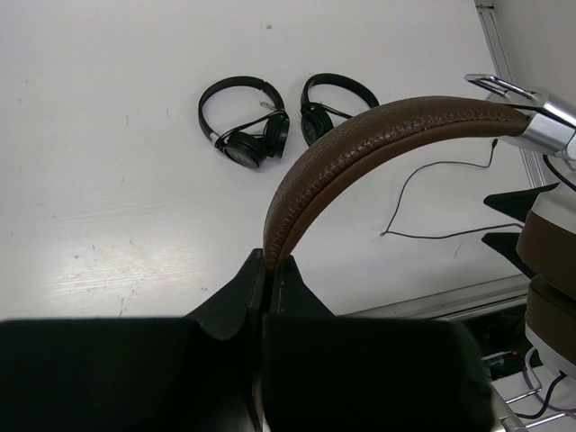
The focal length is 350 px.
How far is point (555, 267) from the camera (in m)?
0.15
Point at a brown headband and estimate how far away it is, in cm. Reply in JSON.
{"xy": [384, 132], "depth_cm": 10.4}
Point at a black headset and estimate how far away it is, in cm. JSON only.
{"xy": [247, 148], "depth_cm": 54.5}
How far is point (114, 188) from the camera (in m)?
0.54
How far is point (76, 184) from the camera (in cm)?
52.9
